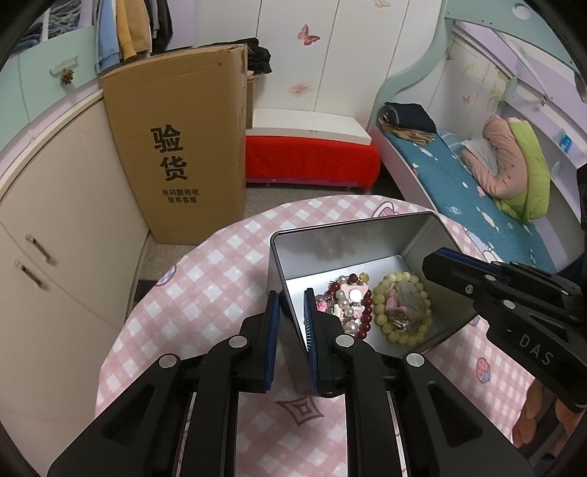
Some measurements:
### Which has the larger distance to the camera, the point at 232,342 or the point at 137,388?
The point at 232,342.

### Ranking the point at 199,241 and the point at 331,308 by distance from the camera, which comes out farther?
The point at 199,241.

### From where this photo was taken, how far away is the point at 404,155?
1.001m.

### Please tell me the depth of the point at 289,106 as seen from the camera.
1.199m.

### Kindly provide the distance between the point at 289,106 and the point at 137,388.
1.452m.

